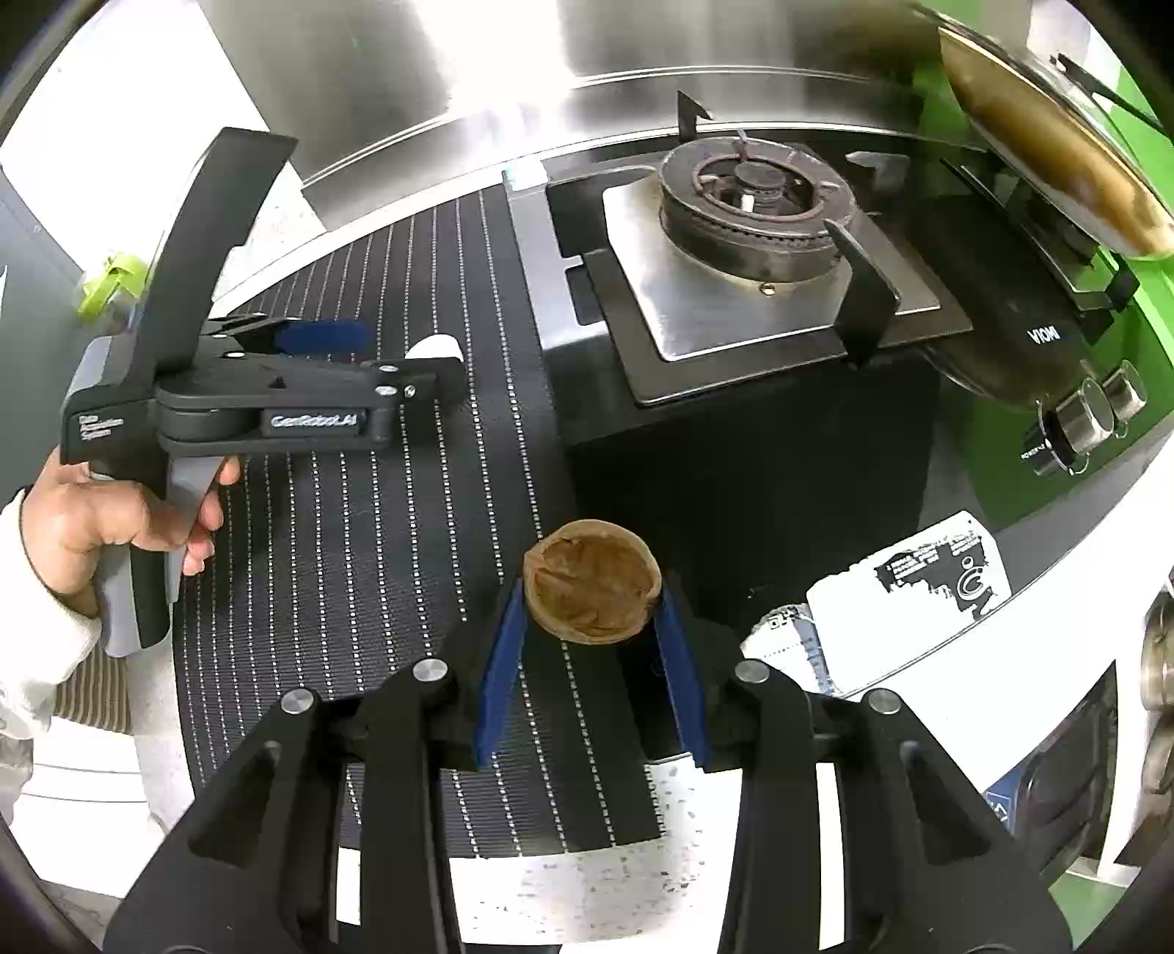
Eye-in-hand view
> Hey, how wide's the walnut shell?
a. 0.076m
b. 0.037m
b.
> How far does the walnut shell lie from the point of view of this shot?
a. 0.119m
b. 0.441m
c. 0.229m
a.
